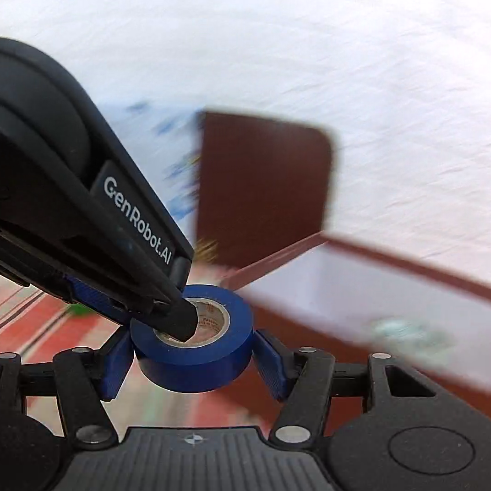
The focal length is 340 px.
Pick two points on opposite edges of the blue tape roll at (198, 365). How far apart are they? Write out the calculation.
Physical span ≈ 4.6 cm
Edges: (145, 373), (249, 309)
Span in the image = sqrt((249 - 145)^2 + (373 - 309)^2) = 122 px
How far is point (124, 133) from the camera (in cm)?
47.0
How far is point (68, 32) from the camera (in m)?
0.446
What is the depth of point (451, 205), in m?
0.451
